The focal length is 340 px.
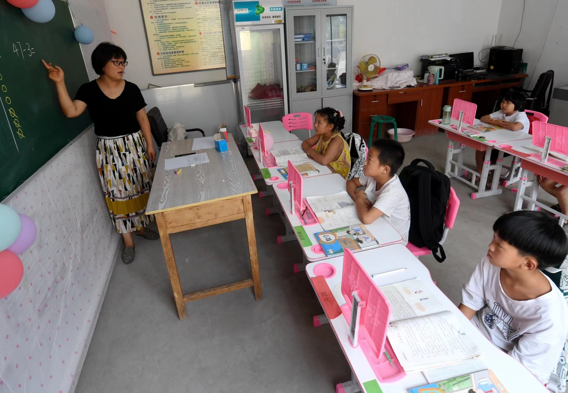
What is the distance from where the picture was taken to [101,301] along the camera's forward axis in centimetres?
227

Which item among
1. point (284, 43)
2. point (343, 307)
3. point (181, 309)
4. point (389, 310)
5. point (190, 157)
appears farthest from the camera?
point (284, 43)

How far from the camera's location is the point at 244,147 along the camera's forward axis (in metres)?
4.95

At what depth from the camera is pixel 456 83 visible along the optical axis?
4879 millimetres

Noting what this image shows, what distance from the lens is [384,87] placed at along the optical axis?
4.92 metres

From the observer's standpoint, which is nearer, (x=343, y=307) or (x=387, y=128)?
(x=343, y=307)

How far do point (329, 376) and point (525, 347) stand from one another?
0.91 metres

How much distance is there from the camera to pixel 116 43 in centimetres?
414

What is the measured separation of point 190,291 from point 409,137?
3.79 m

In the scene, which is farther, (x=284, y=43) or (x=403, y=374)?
(x=284, y=43)

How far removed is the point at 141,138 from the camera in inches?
105

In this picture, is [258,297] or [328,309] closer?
[328,309]

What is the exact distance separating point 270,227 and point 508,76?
439 cm

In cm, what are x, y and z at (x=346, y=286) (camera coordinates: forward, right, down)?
(120, 22, 32)

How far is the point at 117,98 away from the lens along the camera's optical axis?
238cm

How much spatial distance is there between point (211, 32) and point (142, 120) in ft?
7.61

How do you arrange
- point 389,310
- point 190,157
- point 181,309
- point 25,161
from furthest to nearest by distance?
point 190,157 > point 181,309 > point 25,161 > point 389,310

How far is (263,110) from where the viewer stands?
4.77 metres

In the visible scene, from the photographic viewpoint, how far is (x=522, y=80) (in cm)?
523

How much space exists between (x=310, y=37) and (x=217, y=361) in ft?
13.2

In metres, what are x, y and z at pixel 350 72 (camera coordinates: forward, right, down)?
(4.69, 0.91, -1.70)

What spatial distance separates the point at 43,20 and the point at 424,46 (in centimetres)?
500

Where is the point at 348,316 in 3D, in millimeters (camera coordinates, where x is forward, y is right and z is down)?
(1184, 224, 417)
